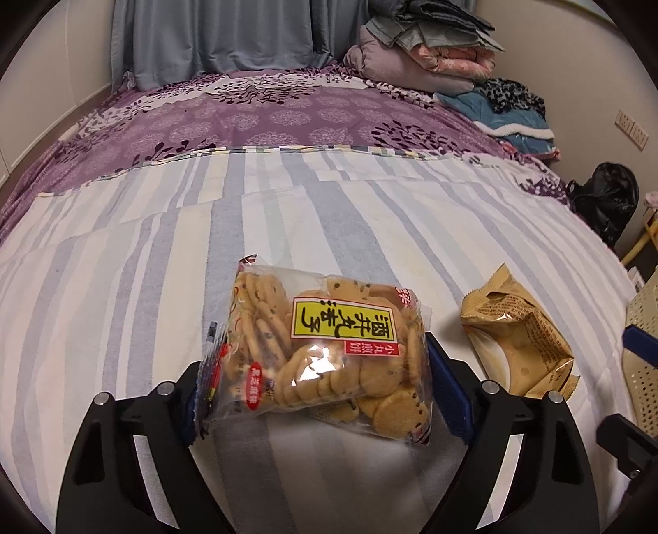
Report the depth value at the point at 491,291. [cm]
12.1 centimeters.
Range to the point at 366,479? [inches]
3.2 inches.
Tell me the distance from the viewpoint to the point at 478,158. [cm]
53.5 centimeters.
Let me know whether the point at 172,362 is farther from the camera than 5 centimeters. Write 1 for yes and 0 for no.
1
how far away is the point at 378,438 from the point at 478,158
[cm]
68.9 centimeters.
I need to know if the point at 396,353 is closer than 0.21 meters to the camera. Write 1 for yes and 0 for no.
1
